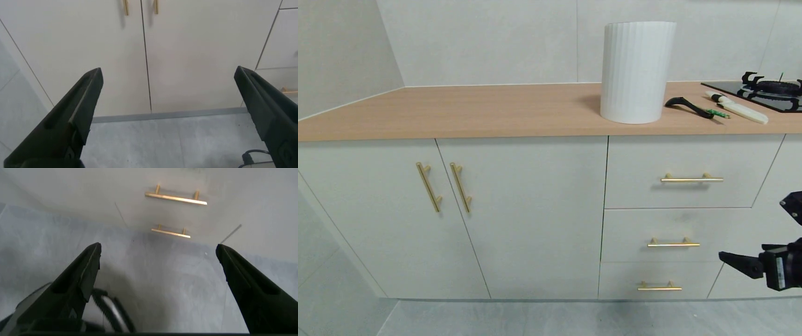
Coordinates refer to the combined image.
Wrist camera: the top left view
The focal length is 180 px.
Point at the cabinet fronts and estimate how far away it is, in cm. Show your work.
Position in the image: (201, 46)
Edges: (146, 46), (263, 46)
Size in pixels = 263 - 146 = 117 px
True size ≈ 40.6 cm
Depth = focal length × true size / size in pixels = 180 × 40.6 / 117 = 62.5 cm
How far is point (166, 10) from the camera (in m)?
0.523
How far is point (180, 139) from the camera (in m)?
0.833
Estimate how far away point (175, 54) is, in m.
0.621
